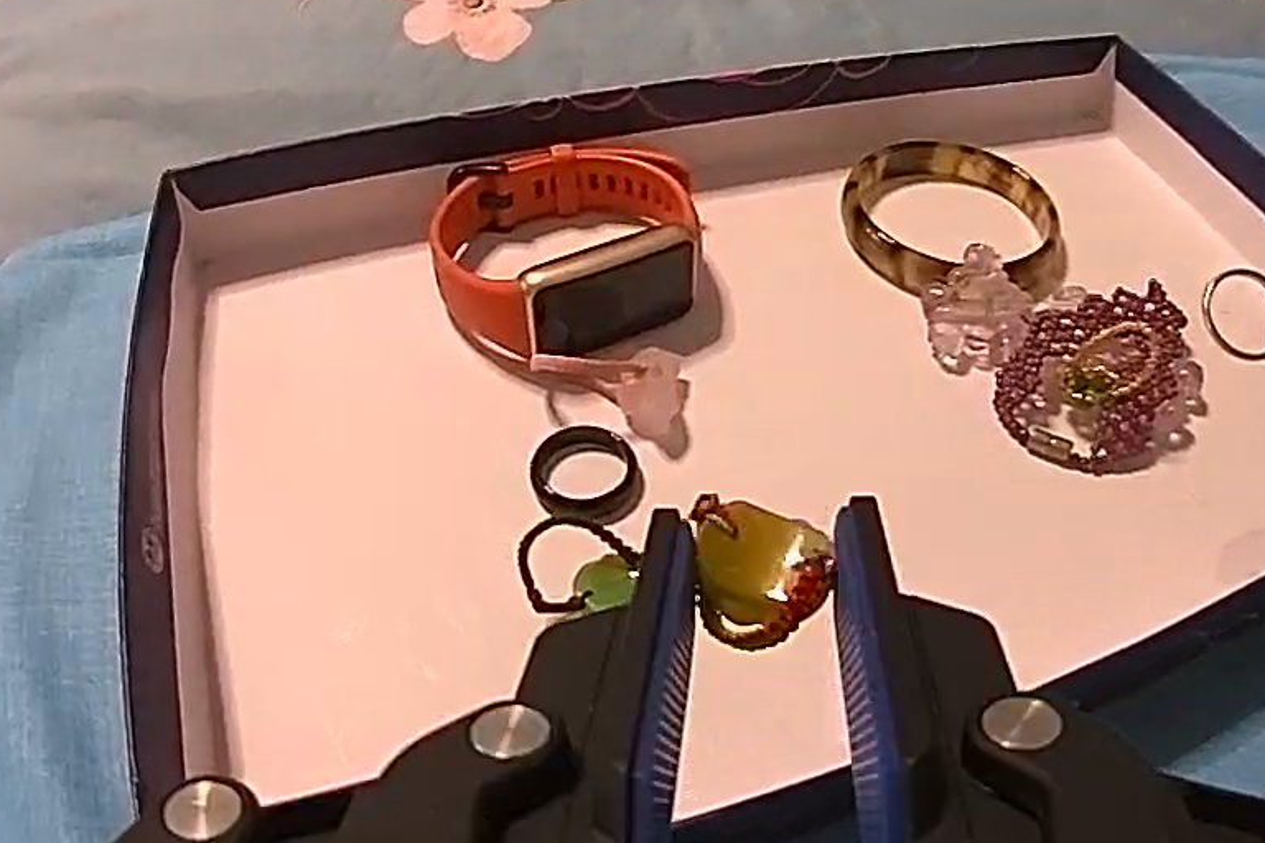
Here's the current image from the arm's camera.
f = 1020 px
Q1. Of the two ends of the x-interval covering the orange smartwatch and the pink charm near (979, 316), which, right or left, is set by the pink charm?
A1. right

Q2. Is this statement true or false: the pink charm is not to the left of the orange smartwatch?
A2. true

Q3. Would you be wrong to say the shallow white-lined tray near (348, 450) is in neither the centre nor the left of the picture?
A3. yes

Q4. In photo terms, if a rope tied to the shallow white-lined tray near (348, 450) is pulled leftwards, does the shallow white-lined tray near (348, 450) move away from the centre or toward the centre?
A4. away from the centre

